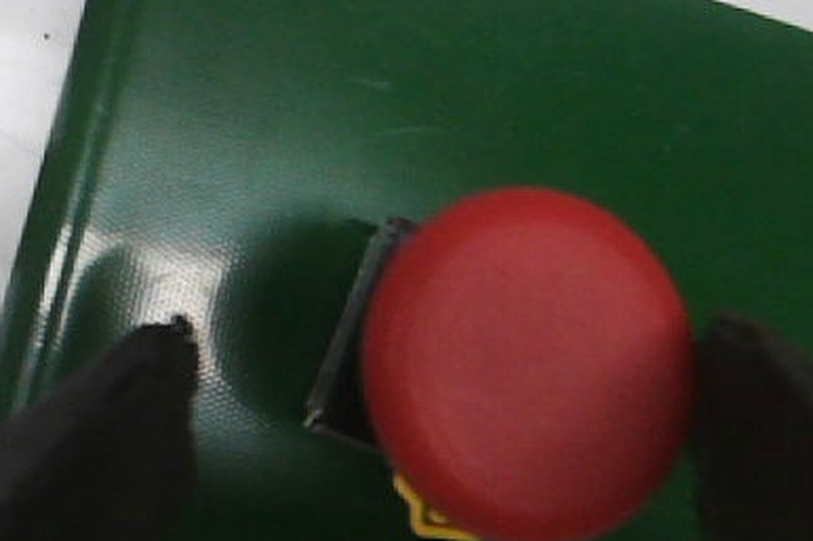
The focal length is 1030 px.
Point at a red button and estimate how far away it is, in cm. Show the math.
Location: (527, 352)
Edges: (363, 367), (691, 367)
Size in pixels = 691 - 363 = 328 px
Physical size ~ 3.8 cm
Depth = focal length * physical size / size in pixels = 1030 * 3.8 / 328 = 11.9 cm
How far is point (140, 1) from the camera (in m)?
0.18
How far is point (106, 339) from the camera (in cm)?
17.0
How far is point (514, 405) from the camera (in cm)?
11.7
